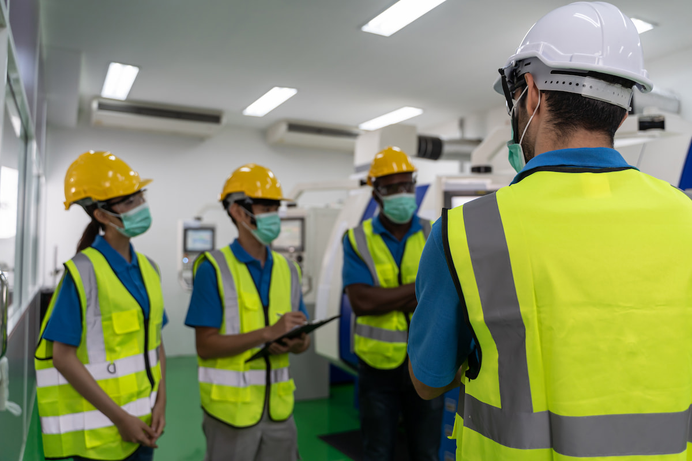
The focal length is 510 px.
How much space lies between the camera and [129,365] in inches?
71.3

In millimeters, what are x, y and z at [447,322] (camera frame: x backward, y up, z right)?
(-882, -159, 176)

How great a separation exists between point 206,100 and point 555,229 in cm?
626

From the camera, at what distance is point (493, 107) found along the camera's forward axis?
21.5ft

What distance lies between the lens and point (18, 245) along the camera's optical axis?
332 centimetres

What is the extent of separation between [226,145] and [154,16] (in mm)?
3656

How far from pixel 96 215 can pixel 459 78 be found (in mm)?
4426

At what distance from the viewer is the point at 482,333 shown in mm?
831

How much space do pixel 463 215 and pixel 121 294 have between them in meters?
1.41

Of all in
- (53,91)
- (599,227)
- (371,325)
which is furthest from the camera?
(53,91)

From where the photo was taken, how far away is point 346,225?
169 inches

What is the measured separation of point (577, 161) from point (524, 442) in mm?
465

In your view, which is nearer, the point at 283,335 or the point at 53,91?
the point at 283,335

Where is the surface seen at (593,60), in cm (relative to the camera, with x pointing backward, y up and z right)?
(-87, 29, 42)

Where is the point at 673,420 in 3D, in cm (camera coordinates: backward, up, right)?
(-80, -30, 51)

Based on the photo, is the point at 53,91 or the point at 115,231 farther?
the point at 53,91

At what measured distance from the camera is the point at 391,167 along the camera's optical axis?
8.71ft

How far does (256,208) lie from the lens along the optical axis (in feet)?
7.38

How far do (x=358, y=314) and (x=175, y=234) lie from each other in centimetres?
544

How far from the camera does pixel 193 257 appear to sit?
256 inches

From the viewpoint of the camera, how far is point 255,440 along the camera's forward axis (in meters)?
1.92

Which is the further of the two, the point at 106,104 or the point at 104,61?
the point at 106,104

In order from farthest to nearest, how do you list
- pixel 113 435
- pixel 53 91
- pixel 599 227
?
pixel 53 91 > pixel 113 435 > pixel 599 227
